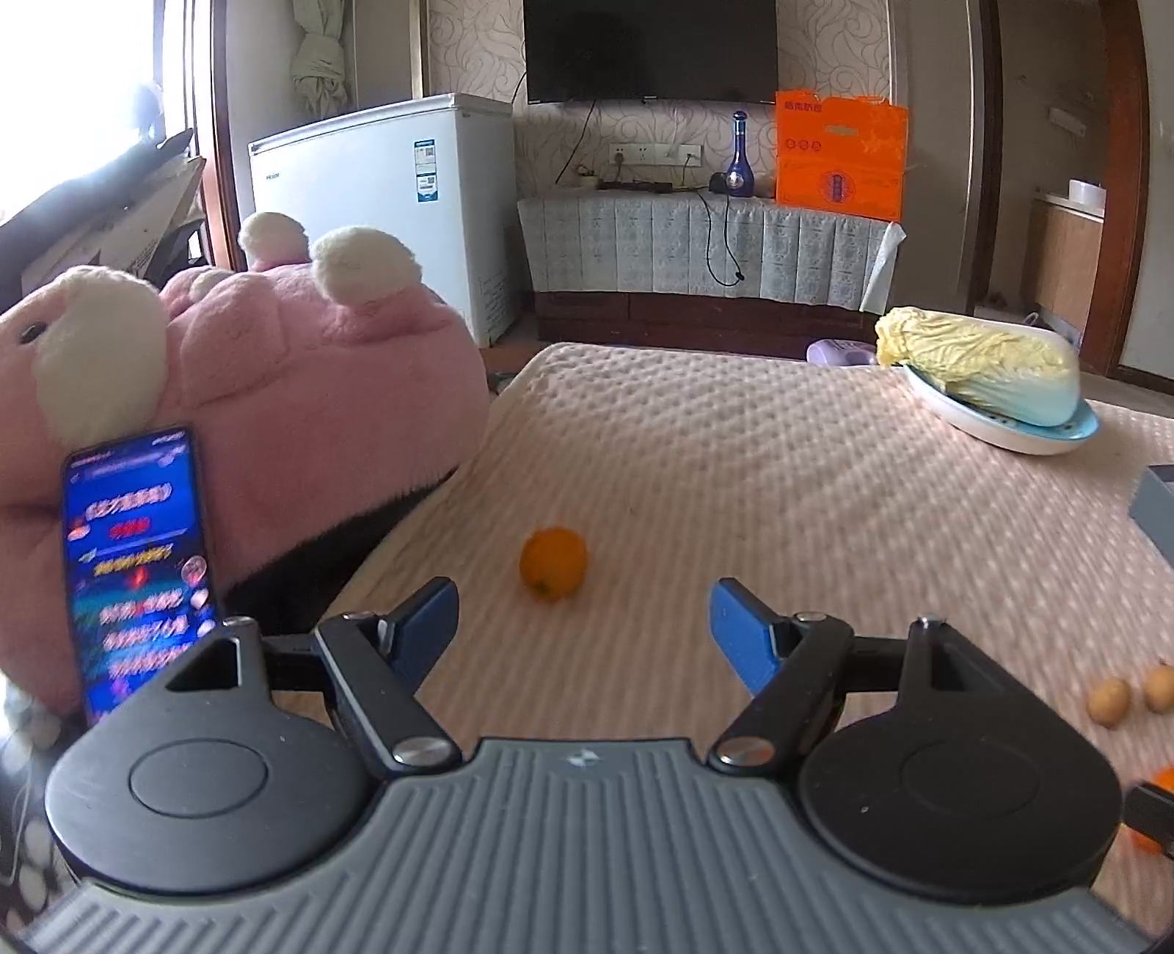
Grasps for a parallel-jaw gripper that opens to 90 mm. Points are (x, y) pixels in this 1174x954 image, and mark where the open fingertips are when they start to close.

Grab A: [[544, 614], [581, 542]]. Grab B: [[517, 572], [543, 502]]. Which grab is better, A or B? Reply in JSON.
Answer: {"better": "A", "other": "finger_hits_object"}

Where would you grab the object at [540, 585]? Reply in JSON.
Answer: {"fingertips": [[499, 577], [610, 569]]}

